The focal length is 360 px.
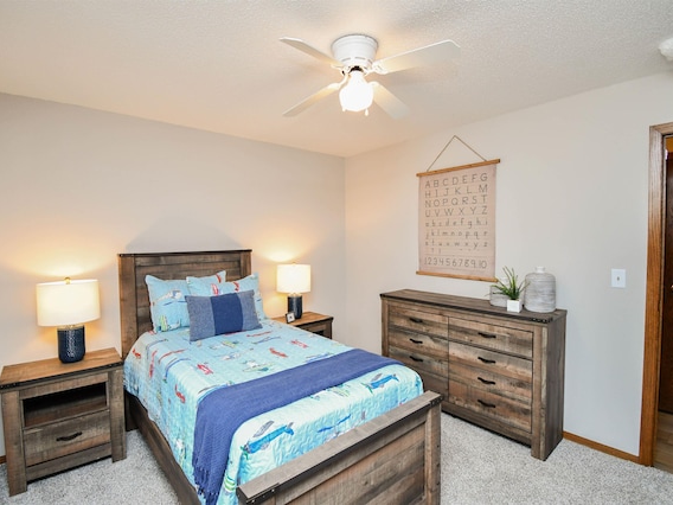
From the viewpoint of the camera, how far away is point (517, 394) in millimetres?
2554

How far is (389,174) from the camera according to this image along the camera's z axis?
399cm

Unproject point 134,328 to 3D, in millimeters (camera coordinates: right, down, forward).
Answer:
(-1643, 621, 2943)

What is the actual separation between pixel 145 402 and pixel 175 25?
2.28m

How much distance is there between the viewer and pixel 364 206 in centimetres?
431

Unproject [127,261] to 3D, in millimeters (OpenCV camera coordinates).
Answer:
(-1684, 71, 2914)

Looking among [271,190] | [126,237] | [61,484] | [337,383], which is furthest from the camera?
[271,190]

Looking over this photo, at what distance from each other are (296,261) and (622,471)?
125 inches

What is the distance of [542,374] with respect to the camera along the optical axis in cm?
241

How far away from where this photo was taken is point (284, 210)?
3980 millimetres

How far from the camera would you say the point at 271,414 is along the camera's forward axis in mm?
1582

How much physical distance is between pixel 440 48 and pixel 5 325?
10.5ft

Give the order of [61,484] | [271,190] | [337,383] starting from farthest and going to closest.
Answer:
[271,190], [61,484], [337,383]

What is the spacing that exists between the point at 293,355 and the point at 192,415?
2.33 feet

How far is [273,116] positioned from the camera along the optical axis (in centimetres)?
302

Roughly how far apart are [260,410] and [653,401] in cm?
250

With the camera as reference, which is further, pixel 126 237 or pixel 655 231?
pixel 126 237

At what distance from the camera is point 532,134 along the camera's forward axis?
2.83 meters

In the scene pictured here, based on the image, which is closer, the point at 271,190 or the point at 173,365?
the point at 173,365

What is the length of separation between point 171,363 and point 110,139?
1.90 meters

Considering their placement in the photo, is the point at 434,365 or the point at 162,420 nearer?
the point at 162,420

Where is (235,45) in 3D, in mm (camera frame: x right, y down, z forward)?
(-531, -1085, 1894)

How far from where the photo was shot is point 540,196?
2812 millimetres
